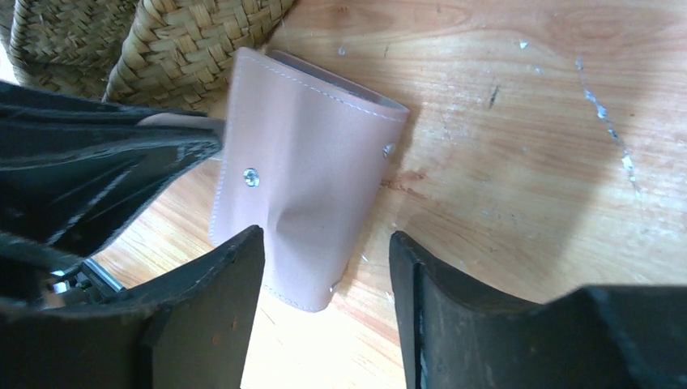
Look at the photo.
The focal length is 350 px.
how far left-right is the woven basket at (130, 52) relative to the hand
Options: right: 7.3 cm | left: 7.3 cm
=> left: 7.3 cm
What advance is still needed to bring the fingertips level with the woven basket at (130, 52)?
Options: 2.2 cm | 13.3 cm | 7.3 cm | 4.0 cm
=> 4.0 cm
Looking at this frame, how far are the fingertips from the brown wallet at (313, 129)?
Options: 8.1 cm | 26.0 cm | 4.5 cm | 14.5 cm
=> 4.5 cm
